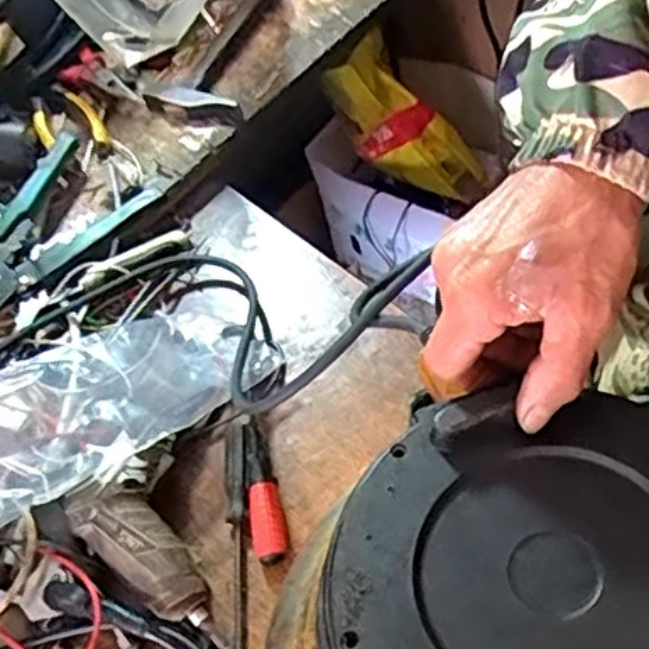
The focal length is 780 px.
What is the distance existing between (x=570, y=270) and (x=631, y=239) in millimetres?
31

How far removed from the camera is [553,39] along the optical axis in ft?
1.130

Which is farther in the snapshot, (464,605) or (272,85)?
(272,85)

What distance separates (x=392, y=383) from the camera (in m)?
0.623

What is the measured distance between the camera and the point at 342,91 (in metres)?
1.319

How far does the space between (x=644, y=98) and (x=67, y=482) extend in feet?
1.430

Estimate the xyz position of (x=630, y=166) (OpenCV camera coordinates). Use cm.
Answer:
(13.0, -6.7, 32.7)

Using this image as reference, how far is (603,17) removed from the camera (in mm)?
329

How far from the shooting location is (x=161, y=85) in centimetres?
81.7

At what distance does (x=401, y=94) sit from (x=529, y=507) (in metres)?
1.114

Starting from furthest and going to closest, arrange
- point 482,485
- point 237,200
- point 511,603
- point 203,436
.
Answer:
point 237,200 > point 203,436 > point 482,485 > point 511,603

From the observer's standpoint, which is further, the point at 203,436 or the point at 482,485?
the point at 203,436

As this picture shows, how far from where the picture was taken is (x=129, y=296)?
2.346ft

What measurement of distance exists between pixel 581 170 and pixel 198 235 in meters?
0.474

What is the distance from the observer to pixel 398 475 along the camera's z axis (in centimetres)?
35.6

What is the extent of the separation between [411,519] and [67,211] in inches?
21.10

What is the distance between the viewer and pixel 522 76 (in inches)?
14.34

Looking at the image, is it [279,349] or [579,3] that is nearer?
[579,3]

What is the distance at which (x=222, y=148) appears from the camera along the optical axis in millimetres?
779

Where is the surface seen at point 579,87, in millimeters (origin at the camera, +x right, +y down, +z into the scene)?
(109, -100, 331)

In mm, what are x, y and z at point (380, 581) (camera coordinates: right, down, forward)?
(24, 110, 324)

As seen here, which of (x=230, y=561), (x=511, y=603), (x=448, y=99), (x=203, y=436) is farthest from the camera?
(x=448, y=99)

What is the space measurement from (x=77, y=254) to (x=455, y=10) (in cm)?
108.2
